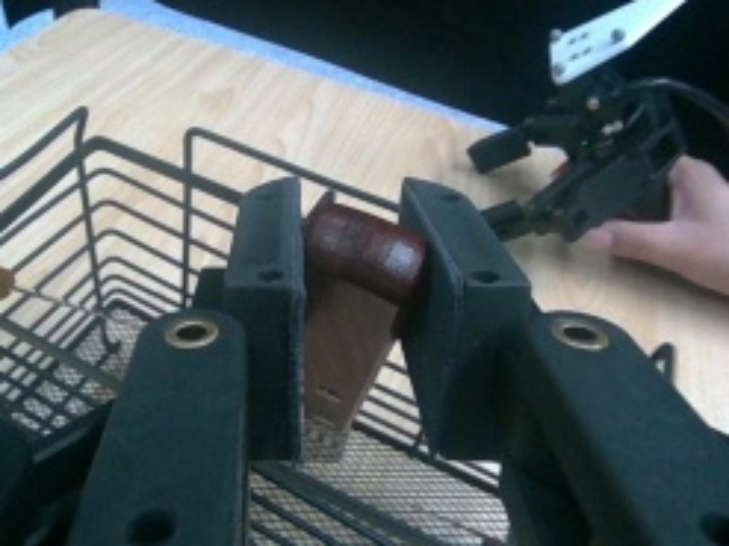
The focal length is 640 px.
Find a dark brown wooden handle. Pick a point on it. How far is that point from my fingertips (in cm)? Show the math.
Where the fingertips would meet: pixel (344, 255), depth ≈ 11.4 cm
Dark brown wooden handle: pixel (361, 249), depth ≈ 9.3 cm
Forward = object depth − fingertip depth = 9.3 − 11.4 = -2.1 cm
Right of the fingertips ≈ 0.1 cm
Down from the fingertips ≈ -0.2 cm
Distance = √(forward² + right² + down²) = √((-2.1)² + 0.1² + (-0.2)²) = 2.1 cm
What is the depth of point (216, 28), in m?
1.577
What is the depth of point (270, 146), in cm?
47.3
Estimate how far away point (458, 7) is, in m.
1.244
